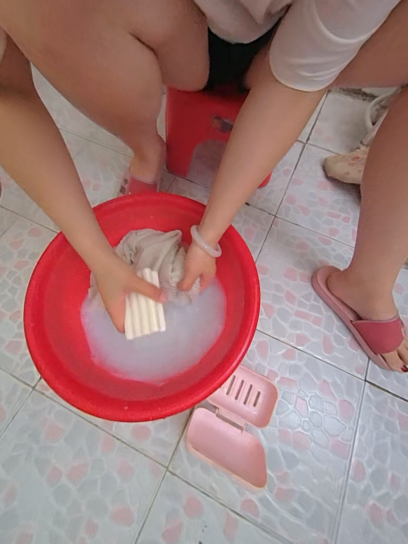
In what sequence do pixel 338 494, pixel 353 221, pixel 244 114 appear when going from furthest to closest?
pixel 353 221 → pixel 338 494 → pixel 244 114

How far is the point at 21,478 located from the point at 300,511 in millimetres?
478

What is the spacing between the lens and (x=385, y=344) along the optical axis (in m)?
0.420

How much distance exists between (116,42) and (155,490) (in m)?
0.596

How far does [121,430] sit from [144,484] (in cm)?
9.3

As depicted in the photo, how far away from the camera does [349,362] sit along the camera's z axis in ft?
1.446

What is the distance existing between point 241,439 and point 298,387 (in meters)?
0.151

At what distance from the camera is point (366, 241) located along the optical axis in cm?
35.3

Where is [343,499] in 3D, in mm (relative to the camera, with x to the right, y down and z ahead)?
(240, 391, 366)

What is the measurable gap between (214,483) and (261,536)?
104 mm

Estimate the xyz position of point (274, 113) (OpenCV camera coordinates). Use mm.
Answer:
(92, -206, 278)

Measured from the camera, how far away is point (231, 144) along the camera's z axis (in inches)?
12.22

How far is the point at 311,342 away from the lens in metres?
0.457

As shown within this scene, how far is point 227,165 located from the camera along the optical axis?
32.0 cm

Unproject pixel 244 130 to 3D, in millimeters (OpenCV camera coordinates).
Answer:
(56, -197, 297)

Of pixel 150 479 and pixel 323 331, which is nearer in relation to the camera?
pixel 150 479

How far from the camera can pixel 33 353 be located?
0.307m

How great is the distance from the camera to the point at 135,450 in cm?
38.6

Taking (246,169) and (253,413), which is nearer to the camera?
(246,169)

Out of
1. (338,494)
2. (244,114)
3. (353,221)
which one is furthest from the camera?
(353,221)

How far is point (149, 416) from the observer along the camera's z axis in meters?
0.290

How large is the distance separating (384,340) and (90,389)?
21.04 inches

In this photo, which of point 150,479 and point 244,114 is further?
point 150,479
